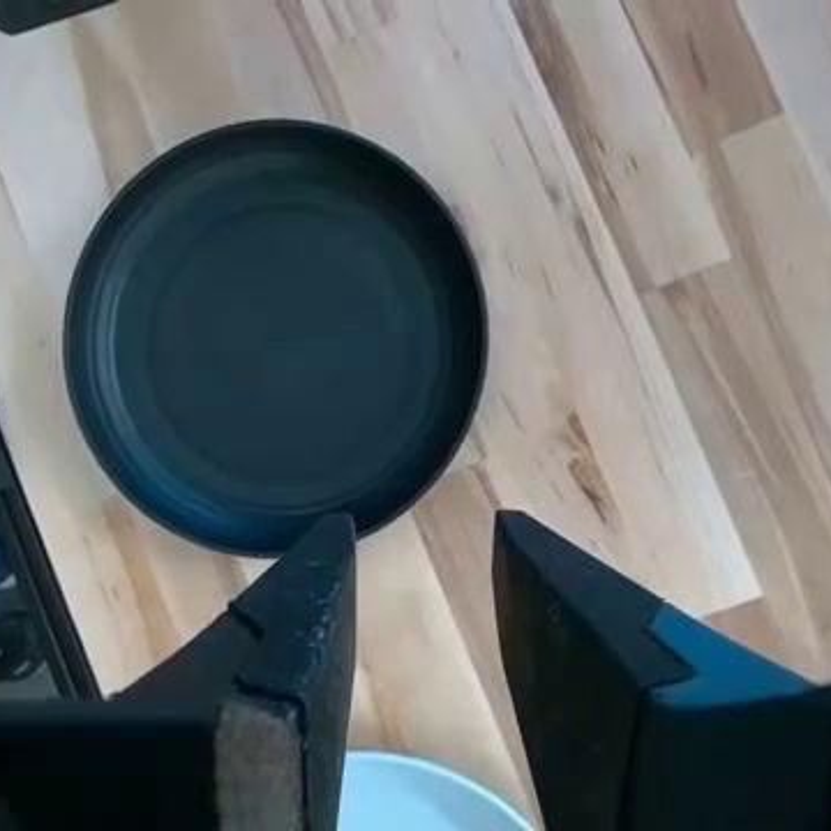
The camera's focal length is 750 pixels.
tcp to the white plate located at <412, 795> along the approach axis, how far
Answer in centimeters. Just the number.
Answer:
16.5
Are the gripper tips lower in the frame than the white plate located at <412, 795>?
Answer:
no
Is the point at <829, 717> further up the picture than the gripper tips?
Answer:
no
